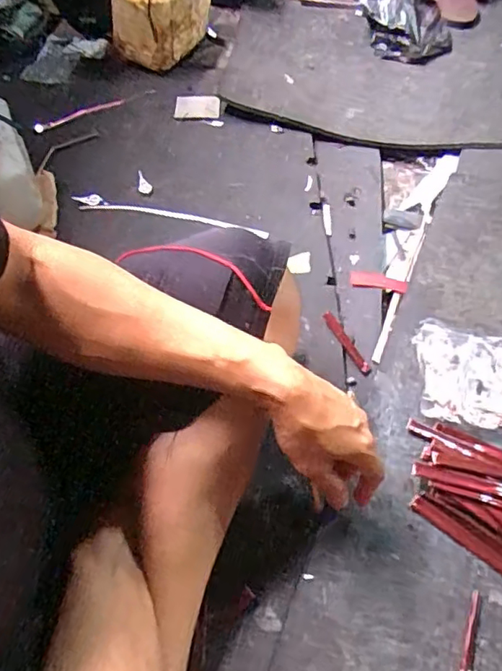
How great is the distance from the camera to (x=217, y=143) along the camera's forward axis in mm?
826

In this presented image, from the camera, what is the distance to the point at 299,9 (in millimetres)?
1006

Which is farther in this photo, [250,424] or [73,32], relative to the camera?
[73,32]

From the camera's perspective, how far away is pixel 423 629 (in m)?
0.519

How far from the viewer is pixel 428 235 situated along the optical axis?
0.760m

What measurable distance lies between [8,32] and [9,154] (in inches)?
13.49

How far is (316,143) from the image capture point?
0.842 m

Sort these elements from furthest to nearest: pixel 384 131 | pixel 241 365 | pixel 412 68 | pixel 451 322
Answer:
pixel 412 68, pixel 384 131, pixel 451 322, pixel 241 365

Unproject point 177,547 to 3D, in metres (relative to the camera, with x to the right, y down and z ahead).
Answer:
(-0.063, 0.177, 0.489)

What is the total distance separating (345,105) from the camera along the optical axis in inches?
35.47

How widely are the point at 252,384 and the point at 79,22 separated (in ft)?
2.772

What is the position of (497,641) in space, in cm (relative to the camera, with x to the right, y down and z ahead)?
(21.2, 26.2, 51.6)

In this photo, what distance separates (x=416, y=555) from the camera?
0.550m

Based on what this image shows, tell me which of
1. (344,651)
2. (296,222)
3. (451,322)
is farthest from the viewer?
(296,222)

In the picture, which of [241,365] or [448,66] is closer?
[241,365]

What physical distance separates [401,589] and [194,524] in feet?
0.666

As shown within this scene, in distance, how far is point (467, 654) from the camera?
1.673 feet

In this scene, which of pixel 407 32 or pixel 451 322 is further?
pixel 407 32

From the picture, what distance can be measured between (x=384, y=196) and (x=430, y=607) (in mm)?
527

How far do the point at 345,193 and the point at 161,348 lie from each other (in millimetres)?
468

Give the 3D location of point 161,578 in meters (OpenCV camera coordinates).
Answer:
(-0.076, 0.203, 0.491)

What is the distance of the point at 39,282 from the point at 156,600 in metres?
0.283

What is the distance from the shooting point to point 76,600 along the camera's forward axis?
0.460 meters
